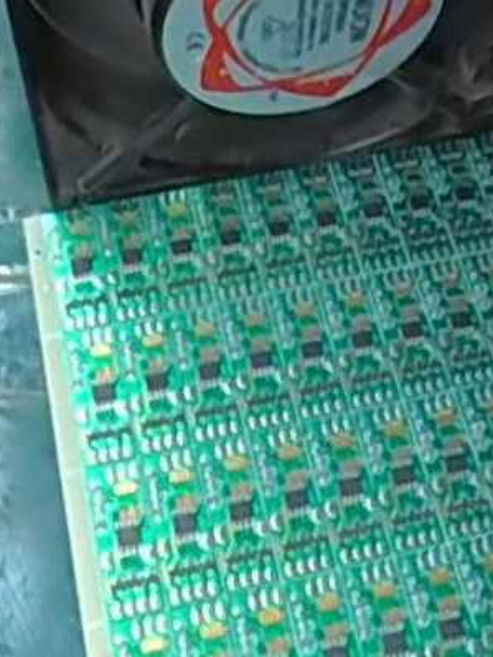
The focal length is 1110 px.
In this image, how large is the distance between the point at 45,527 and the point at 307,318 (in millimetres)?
75

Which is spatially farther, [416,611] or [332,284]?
[332,284]

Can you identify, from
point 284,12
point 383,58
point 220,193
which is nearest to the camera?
point 284,12

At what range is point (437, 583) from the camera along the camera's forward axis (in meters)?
0.237

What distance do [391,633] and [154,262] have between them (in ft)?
0.322

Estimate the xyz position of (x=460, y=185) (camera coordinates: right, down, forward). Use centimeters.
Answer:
(5.4, -3.6, 27.7)

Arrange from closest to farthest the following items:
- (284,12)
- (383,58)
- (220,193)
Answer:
(284,12) → (383,58) → (220,193)

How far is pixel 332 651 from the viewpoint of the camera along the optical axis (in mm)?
231

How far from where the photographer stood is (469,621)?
0.769 ft

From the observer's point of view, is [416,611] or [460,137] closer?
[416,611]

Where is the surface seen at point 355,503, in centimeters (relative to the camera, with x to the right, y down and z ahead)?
(2.3, 3.7, 24.4)

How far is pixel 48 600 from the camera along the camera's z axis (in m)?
0.234

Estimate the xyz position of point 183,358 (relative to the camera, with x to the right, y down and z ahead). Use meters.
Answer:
(-0.014, 0.006, 0.256)

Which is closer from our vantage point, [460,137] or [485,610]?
[485,610]

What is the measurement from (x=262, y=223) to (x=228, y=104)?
35 millimetres

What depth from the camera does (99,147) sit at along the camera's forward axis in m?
0.257

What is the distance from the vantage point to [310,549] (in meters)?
0.239

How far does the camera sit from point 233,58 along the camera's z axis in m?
0.233

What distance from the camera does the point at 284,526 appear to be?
0.241 m

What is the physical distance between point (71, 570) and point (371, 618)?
6.2cm

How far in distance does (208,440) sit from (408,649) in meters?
0.059

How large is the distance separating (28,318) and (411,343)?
3.50 inches

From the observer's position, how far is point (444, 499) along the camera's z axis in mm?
245
